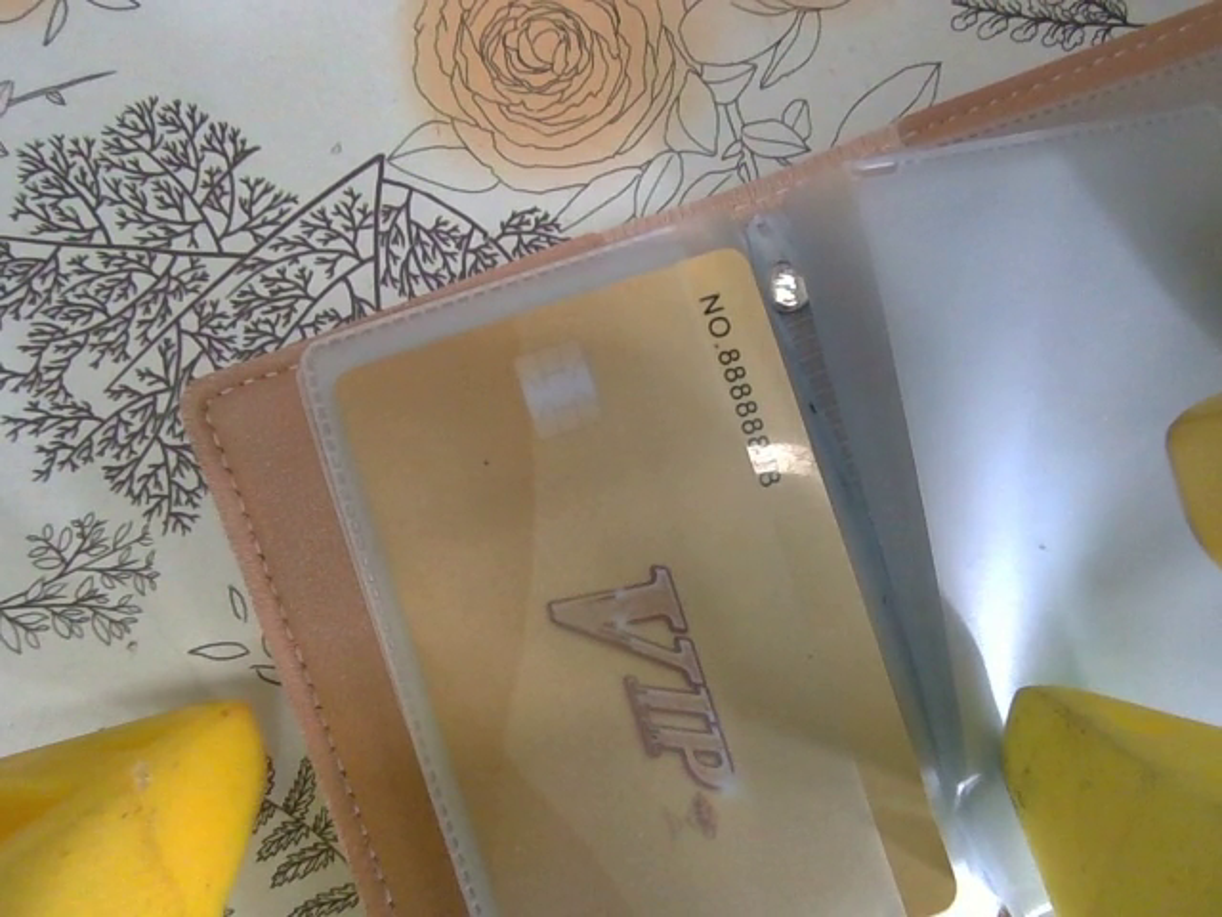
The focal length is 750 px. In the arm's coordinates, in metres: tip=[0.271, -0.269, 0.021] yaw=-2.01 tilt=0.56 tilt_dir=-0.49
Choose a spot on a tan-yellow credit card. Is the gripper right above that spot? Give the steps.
Tan-yellow credit card: at (659, 705)
Spot straight below the gripper: (631, 732)
Error right in the picture ≈ 0.004 m
Error up in the picture ≈ 0.004 m
Picture right, in the arm's axes = (cos(yaw), sin(yaw)) = (cos(-2.01), sin(-2.01)) = (-0.425, -0.905)
Picture up, in the arm's axes = (-sin(yaw), cos(yaw)) = (0.905, -0.425)
Move = error right * picture right + error up * picture up = 0.004 * (-0.425, -0.905) + 0.004 * (0.905, -0.425) = (0.002, -0.005) m
Target = tip + move = (0.271, -0.269) + (0.002, -0.005) = (0.273, -0.274) m
Distance to move = sqrt(0.002^2 + (-0.005)^2) = 0.005 m
Lined up (within 0.02 m)? 0.005 < 0.02, so yes
